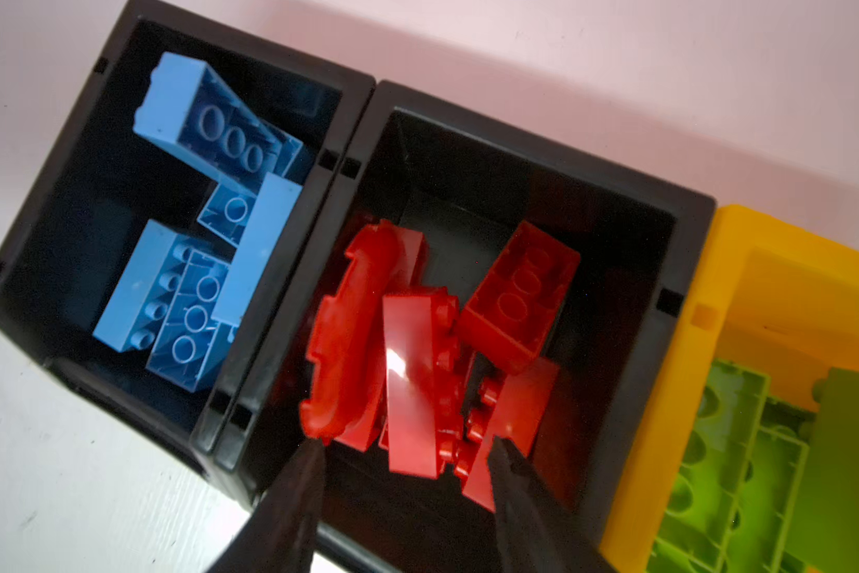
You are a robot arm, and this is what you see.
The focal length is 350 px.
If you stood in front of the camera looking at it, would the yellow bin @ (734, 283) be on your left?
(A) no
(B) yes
B
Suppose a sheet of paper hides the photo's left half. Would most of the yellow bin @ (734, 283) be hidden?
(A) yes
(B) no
B
